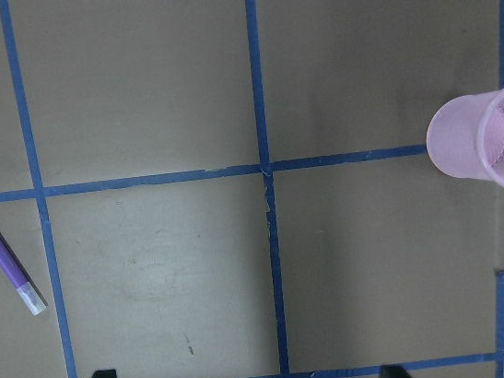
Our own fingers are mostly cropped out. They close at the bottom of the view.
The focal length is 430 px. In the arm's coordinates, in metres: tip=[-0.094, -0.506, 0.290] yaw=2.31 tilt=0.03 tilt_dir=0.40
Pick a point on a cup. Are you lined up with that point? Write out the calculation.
Cup: pixel (466, 129)
Spot straight below the gripper: (228, 237)
Error right in the picture ≈ 0.199 m
Error up in the picture ≈ 0.101 m
Picture right, in the arm's axes = (cos(yaw), sin(yaw)) = (cos(2.31), sin(2.31)) = (-0.674, 0.739)
Picture up, in the arm's axes = (-sin(yaw), cos(yaw)) = (-0.739, -0.674)
Move = error right * picture right + error up * picture up = 0.199 * (-0.674, 0.739) + 0.101 * (-0.739, -0.674) = (-0.209, 0.079) m
Goal = tip + move = (-0.094, -0.506) + (-0.209, 0.079) = (-0.303, -0.427) m
Distance to move = sqrt((-0.209)^2 + 0.079^2) = 0.223 m
Lined up (within 0.02 m)? 0.223 >= 0.02, so no
